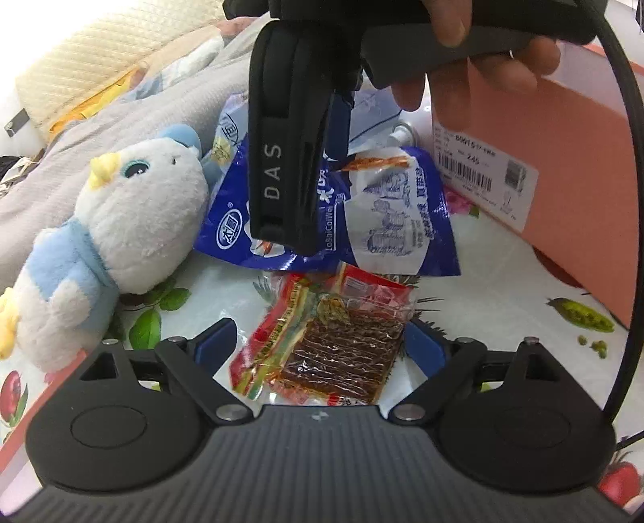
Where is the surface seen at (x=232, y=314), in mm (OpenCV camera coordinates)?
(-60, 41, 192)

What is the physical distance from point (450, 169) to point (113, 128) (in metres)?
0.499

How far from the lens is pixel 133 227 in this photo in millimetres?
173

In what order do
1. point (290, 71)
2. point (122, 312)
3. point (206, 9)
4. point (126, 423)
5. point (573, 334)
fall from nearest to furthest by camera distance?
point (126, 423)
point (290, 71)
point (573, 334)
point (122, 312)
point (206, 9)

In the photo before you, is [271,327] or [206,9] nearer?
[271,327]

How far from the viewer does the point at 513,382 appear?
0.063m

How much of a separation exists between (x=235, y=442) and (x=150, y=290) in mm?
194

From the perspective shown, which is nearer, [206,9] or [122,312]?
[122,312]

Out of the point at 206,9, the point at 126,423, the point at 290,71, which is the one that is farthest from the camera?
the point at 206,9

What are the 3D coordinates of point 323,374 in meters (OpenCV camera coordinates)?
(0.000, 0.065, 0.152)

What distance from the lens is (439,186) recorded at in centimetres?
21.9

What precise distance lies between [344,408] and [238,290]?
0.156 meters

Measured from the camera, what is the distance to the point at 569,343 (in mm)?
129

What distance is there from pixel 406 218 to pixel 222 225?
0.426ft

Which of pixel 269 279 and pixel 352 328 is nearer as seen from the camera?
pixel 352 328

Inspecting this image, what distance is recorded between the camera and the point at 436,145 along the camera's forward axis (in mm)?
215

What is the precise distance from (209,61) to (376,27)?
736mm

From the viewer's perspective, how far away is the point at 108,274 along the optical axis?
17.5 centimetres

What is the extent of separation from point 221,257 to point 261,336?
0.207 ft

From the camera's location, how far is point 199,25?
117.4 cm

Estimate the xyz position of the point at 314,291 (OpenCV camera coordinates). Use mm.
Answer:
(-5, 24, 188)

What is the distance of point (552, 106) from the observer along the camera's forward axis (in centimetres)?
10.9

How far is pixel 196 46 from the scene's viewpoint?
62.9 centimetres
